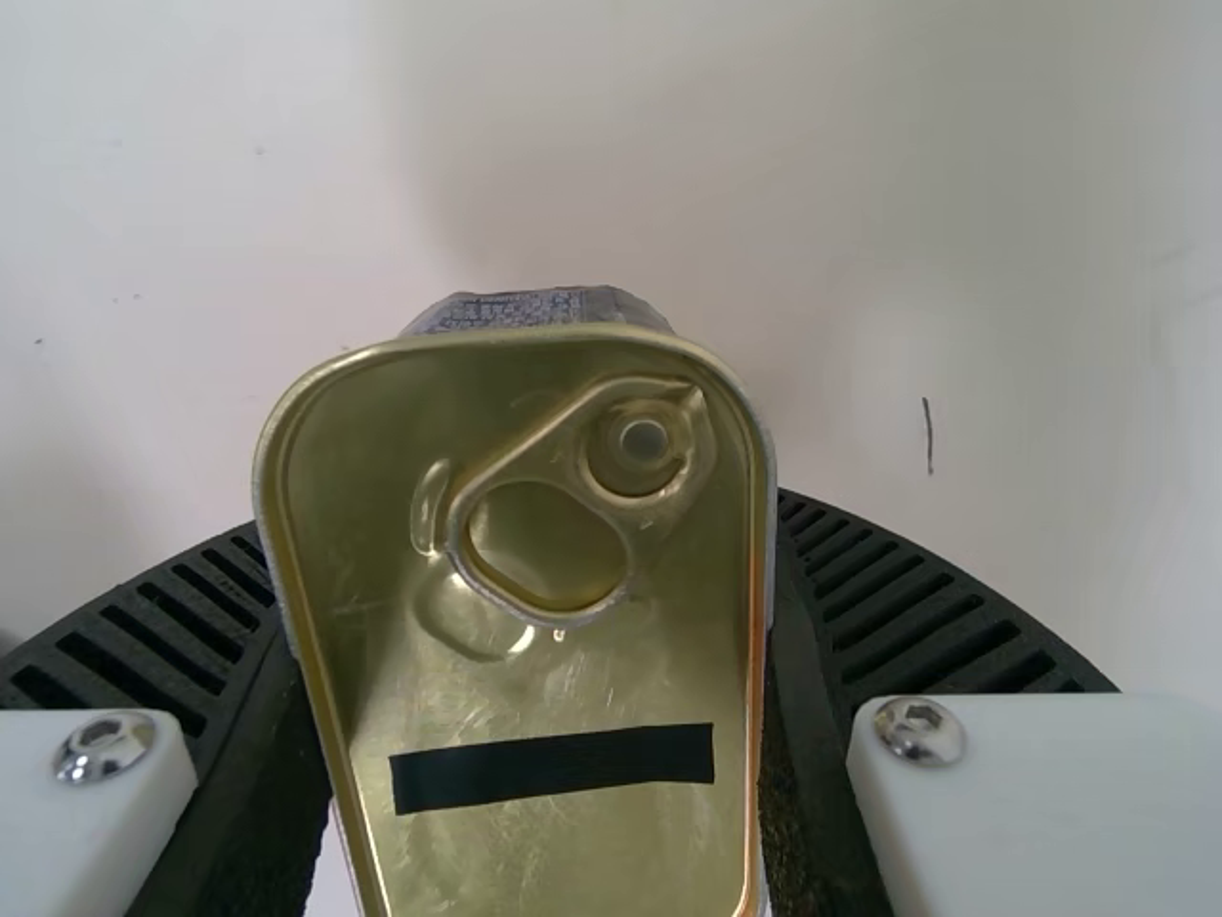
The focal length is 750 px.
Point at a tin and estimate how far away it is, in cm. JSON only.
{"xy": [621, 669], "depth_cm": 8.6}
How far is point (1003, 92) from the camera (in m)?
0.174
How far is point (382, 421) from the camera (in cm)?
7.7
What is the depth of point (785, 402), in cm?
19.4
